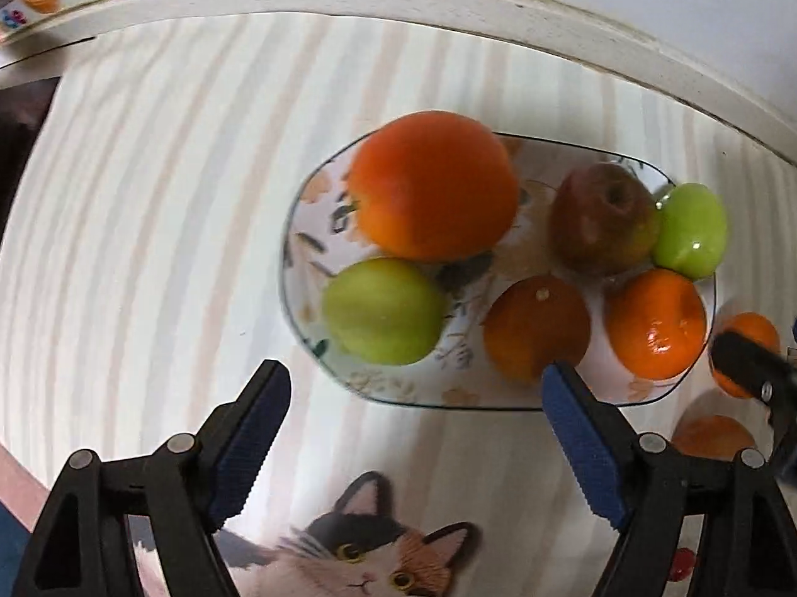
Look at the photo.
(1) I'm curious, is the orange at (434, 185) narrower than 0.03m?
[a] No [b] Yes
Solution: [a]
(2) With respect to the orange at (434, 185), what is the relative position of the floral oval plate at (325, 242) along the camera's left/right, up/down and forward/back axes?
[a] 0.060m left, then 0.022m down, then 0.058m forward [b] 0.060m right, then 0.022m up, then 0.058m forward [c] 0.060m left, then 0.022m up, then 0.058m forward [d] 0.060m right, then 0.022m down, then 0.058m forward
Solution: [a]
